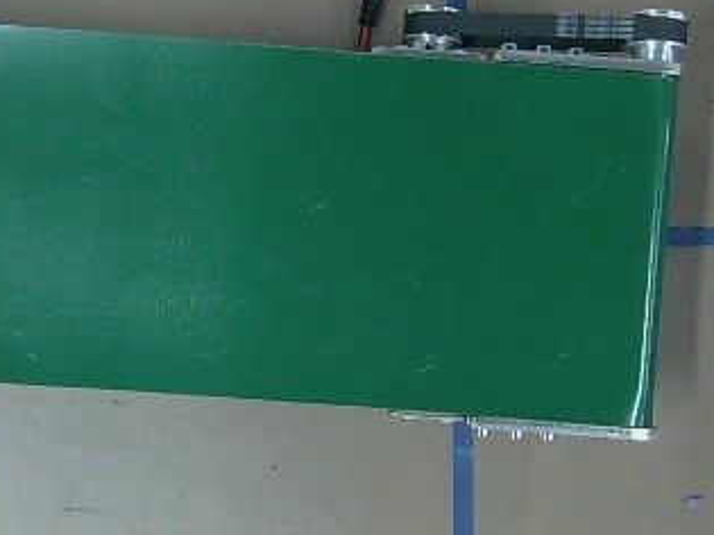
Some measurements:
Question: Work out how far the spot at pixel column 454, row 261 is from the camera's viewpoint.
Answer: 44.0 cm

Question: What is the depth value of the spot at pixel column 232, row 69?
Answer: 44.6 cm

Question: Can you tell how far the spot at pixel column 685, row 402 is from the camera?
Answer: 50.4 cm

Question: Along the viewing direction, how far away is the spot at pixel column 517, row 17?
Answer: 45.7 cm

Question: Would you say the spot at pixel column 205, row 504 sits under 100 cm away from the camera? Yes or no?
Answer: yes

